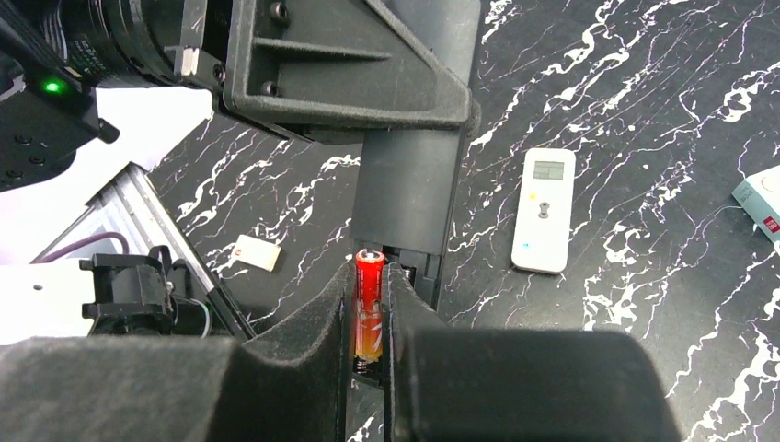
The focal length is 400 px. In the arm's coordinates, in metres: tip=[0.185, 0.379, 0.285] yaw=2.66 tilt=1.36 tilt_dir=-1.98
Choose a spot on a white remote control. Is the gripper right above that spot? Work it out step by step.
White remote control: pixel (540, 246)
Going straight down, the gripper lands at: (467, 366)
Gap right in the image ≈ 0.081 m
Gap up in the image ≈ 0.101 m
Image right, in the arm's axes = (cos(yaw), sin(yaw)) = (cos(2.66), sin(2.66)) = (-0.886, 0.463)
Image up, in the arm's axes = (-sin(yaw), cos(yaw)) = (-0.463, -0.886)
Move = gap right * image right + gap up * image up = 0.081 * (-0.886, 0.463) + 0.101 * (-0.463, -0.886) = (-0.119, -0.052) m
Target = tip + move = (0.185, 0.379) + (-0.119, -0.052) = (0.066, 0.327) m
Length of the move = sqrt((-0.119)^2 + (-0.052)^2) = 0.130 m
Lined up (within 0.02 m)? 0.130 >= 0.02, so no
